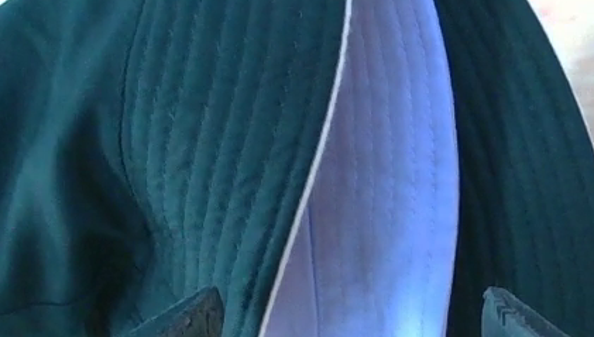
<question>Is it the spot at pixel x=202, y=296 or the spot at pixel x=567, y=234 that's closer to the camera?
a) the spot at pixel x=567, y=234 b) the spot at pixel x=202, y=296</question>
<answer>b</answer>
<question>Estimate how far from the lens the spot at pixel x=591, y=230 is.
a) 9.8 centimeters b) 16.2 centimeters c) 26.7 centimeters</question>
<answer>b</answer>
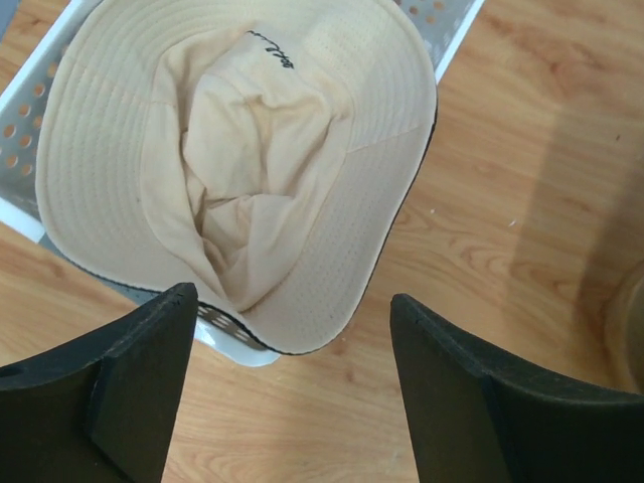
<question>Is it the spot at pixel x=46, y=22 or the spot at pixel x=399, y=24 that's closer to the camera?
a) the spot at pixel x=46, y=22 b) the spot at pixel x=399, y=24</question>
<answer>b</answer>
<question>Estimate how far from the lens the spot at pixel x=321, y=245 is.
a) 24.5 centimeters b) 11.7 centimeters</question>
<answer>a</answer>
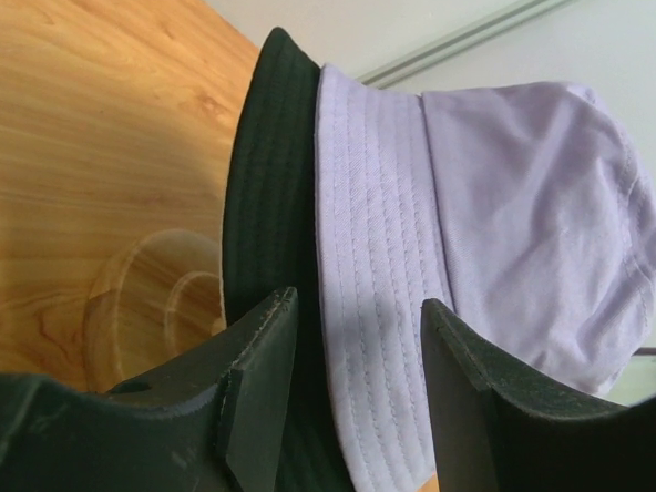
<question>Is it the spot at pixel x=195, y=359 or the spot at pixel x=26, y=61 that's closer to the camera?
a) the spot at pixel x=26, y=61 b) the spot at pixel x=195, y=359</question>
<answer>b</answer>
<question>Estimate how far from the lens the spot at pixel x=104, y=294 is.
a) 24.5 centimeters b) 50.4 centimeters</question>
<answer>a</answer>
